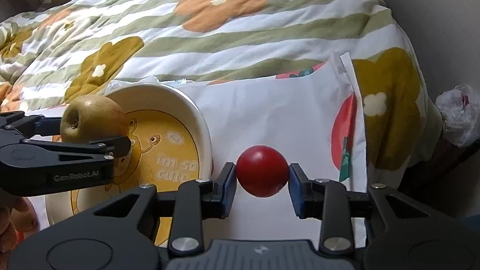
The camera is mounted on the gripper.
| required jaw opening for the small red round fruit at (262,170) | 2.8 centimeters |
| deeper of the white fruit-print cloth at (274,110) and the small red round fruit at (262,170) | the white fruit-print cloth |
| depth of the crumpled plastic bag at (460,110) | 49.6 centimeters |
